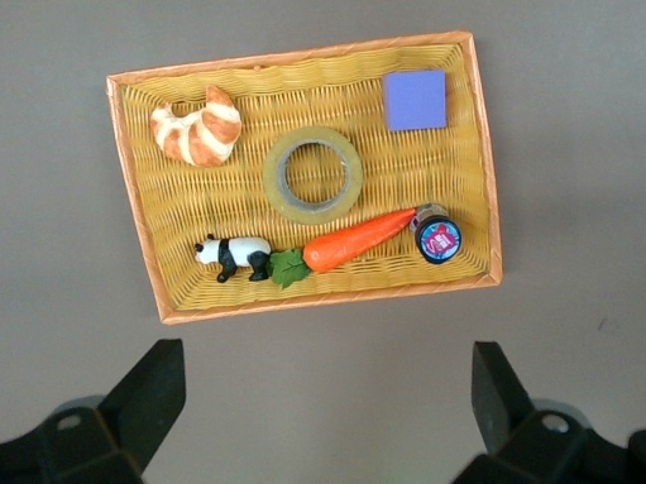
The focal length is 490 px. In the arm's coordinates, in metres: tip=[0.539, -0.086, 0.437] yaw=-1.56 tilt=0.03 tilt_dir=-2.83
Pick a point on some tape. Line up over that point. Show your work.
Tape: pixel (309, 212)
Where the gripper would land: (347, 201)
Offset right in the picture ≈ -0.043 m
Offset up in the picture ≈ -0.012 m
Picture right, in the arm's axes = (cos(yaw), sin(yaw)) = (cos(-1.56), sin(-1.56)) = (0.011, -1.000)
Picture up, in the arm's axes = (-sin(yaw), cos(yaw)) = (1.000, 0.011)
Move = offset right × picture right + offset up × picture up = -0.043 × (0.011, -1.000) + (-0.012) × (1.000, 0.011) = (-0.012, 0.043) m
New position = tip + move = (0.539, -0.086) + (-0.012, 0.043) = (0.527, -0.043) m
Length of the move = √((-0.012)² + 0.043²) = 0.045 m
Already lined up (within 0.02 m)? 0.045 ≥ 0.02, so no
